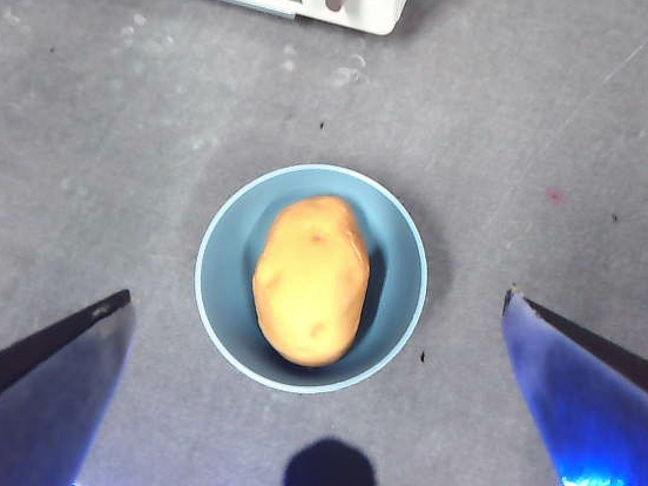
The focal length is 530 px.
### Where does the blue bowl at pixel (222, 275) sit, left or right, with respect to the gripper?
left

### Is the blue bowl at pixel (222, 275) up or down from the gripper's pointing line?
down

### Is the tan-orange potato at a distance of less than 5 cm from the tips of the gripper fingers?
no

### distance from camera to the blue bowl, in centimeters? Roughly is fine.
~28 cm

